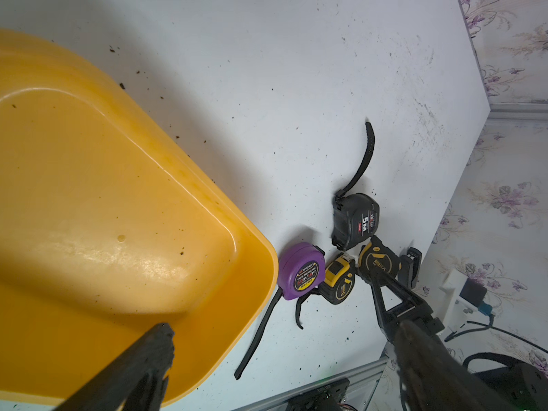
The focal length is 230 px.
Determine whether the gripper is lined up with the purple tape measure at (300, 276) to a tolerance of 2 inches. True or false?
False.

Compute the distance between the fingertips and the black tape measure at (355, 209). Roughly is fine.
That's about 10 inches.

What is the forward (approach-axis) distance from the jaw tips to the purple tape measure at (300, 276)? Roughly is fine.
7 inches forward.

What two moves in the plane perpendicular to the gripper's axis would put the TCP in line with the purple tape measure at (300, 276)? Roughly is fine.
The gripper should go 1 inch right and 5 inches down.

